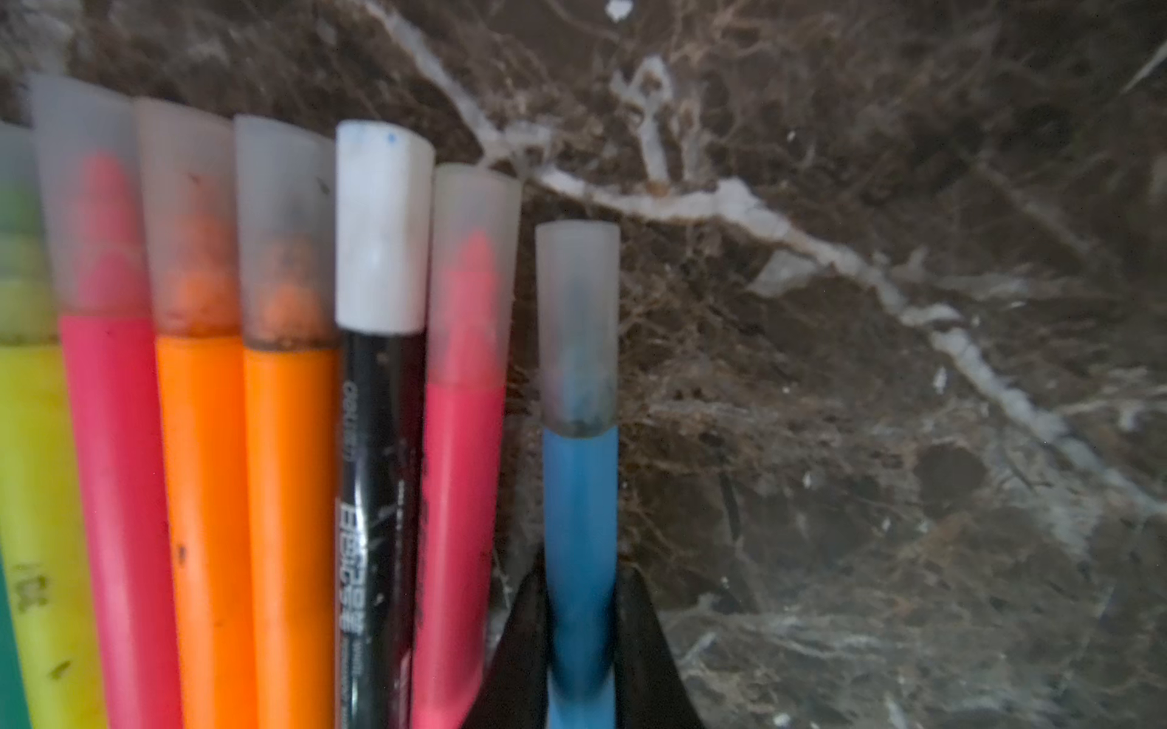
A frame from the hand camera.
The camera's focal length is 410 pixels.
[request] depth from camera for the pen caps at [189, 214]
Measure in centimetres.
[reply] Approximately 6.9cm.
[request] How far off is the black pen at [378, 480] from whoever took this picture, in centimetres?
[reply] Approximately 7.7cm.
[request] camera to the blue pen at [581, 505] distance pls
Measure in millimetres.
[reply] Approximately 77mm.
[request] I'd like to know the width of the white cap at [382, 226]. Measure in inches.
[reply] Approximately 0.6in.
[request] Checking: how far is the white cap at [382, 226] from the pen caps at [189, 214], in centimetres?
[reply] Approximately 3.4cm.
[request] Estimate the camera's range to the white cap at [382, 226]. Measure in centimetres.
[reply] Approximately 6.8cm.
